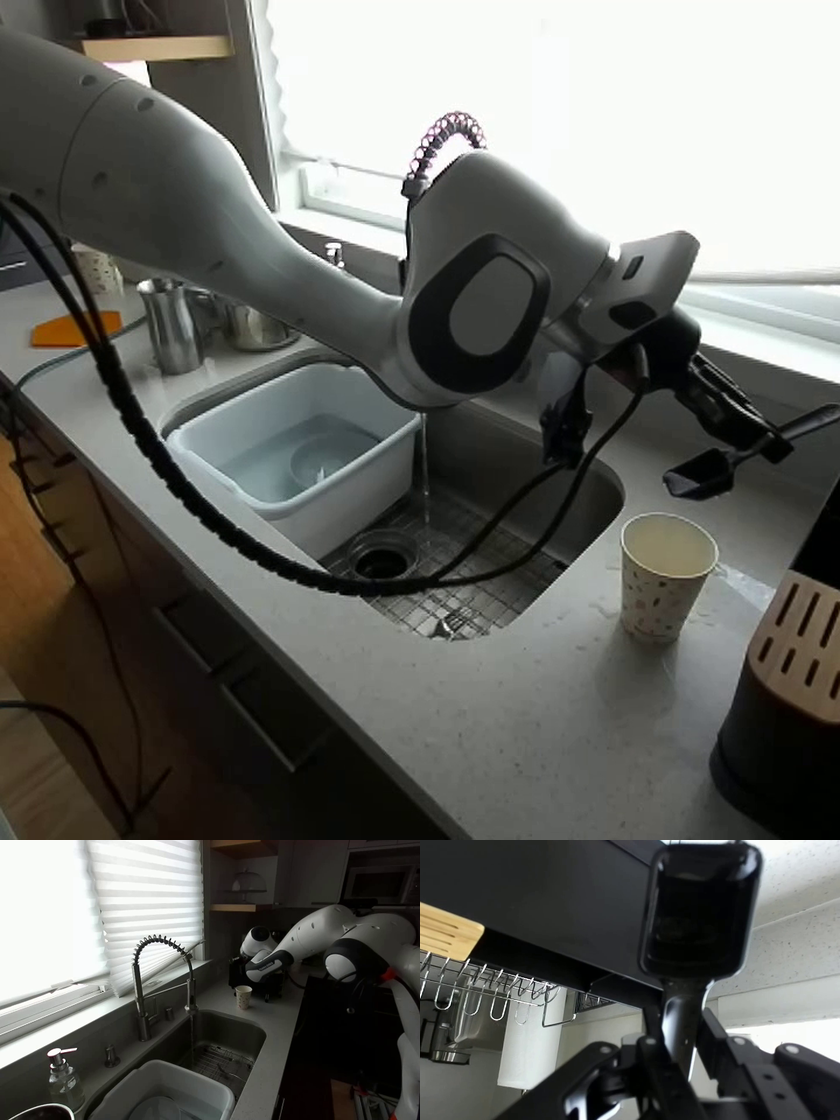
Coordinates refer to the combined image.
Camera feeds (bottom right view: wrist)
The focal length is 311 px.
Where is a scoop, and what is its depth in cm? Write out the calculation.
Location: (698, 922)
Opposite edges: (640, 945), (743, 961)
Span in the image = √((743 − 640)² + (961 − 945)²) = 104 px
Real span ≈ 4.5 cm
Distance from the camera = focal length × real span / span in the image = 311 × 4.5 / 104 = 13.5 cm
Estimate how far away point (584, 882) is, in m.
0.217
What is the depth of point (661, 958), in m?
0.138
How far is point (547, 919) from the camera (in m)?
0.193
